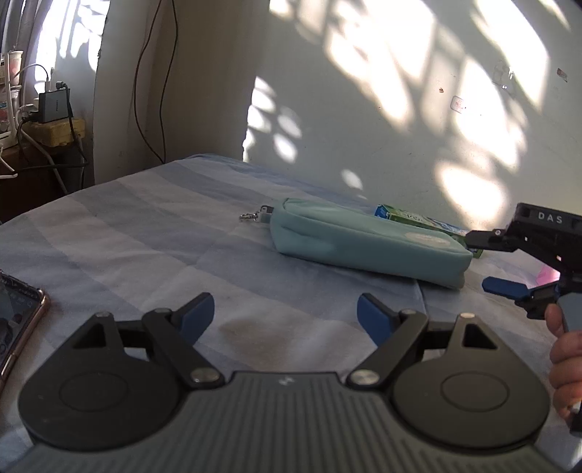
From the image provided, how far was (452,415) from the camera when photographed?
4.1 cm

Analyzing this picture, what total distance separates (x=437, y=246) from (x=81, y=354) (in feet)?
0.941

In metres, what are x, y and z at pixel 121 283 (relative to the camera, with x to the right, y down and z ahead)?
(-0.120, 0.037, 0.172)

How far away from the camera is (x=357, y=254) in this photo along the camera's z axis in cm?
23.7

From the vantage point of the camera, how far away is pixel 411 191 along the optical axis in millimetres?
422

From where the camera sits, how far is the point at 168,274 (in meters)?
0.194

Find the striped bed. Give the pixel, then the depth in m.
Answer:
(145, 233), 0.231 m

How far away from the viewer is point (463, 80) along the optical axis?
311 millimetres

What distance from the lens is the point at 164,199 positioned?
29.4cm

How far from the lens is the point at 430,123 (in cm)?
36.3

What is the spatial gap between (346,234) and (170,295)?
0.500ft

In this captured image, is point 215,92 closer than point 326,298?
No

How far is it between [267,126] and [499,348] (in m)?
0.460

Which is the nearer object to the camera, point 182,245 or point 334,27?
point 182,245

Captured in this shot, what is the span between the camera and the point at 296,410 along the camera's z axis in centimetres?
4.9

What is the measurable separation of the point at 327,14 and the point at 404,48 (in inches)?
5.30

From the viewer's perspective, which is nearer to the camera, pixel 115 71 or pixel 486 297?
pixel 486 297

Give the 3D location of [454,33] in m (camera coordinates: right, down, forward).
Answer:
(0.271, -0.320, 0.277)
